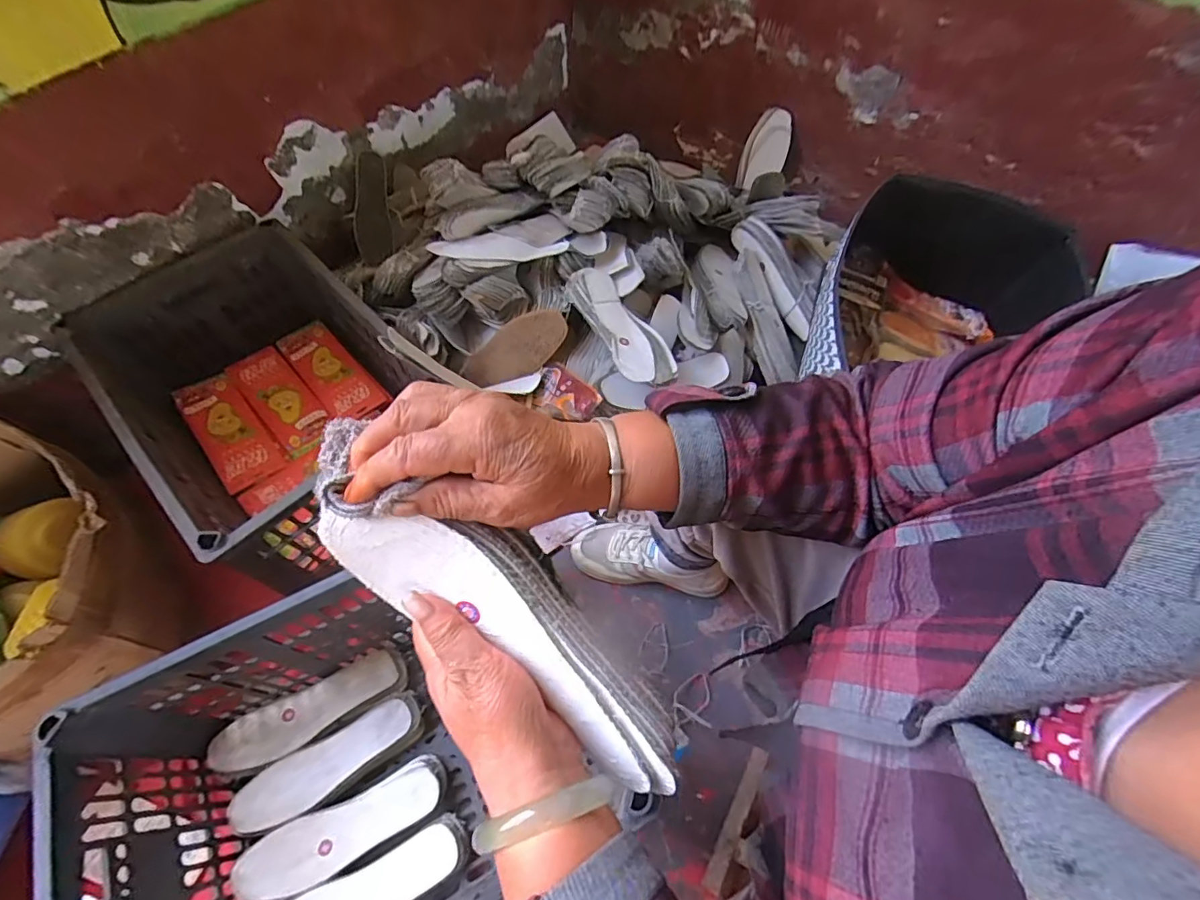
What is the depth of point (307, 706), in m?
0.68
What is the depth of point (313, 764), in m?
0.66
